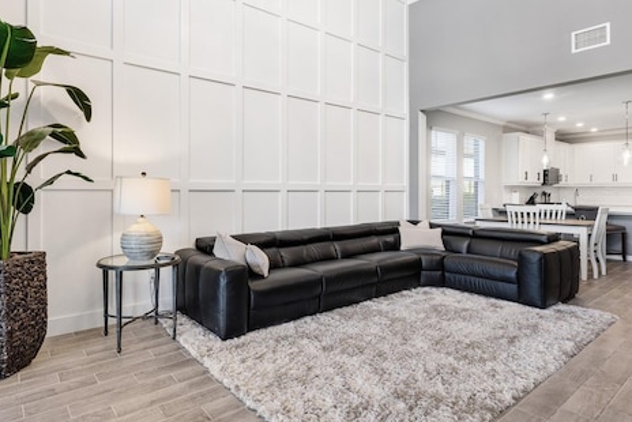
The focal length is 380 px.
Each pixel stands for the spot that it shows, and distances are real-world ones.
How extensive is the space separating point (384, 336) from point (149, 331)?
6.45 feet

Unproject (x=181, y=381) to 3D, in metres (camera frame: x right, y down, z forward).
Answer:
(-0.86, 1.07, 2.43)

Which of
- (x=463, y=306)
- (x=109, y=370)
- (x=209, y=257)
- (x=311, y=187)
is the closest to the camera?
(x=109, y=370)

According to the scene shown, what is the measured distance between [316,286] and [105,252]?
1.94 meters

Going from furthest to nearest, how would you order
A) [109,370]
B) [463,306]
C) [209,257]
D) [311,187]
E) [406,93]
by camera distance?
[406,93] → [311,187] → [463,306] → [209,257] → [109,370]

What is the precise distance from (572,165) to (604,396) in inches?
390

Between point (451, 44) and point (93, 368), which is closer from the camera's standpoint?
point (93, 368)

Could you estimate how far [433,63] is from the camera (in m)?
6.07

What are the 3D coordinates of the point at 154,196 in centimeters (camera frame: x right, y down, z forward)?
(-129, -12, 293)

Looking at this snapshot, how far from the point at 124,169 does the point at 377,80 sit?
409cm

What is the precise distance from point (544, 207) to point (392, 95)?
9.45 ft

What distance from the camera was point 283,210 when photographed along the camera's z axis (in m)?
4.74

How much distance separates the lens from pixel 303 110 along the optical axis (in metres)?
4.91

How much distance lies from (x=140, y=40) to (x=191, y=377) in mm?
2997

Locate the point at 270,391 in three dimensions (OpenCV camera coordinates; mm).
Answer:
(-276, 1044, 2285)

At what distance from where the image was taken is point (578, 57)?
470 cm

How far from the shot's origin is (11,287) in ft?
7.41

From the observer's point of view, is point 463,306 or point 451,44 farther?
point 451,44

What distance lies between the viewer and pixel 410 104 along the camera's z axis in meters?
6.39

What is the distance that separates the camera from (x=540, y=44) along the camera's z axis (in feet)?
16.4

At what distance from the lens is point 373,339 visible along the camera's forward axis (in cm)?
310

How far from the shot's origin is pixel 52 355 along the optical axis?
270 centimetres

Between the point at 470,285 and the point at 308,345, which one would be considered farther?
the point at 470,285
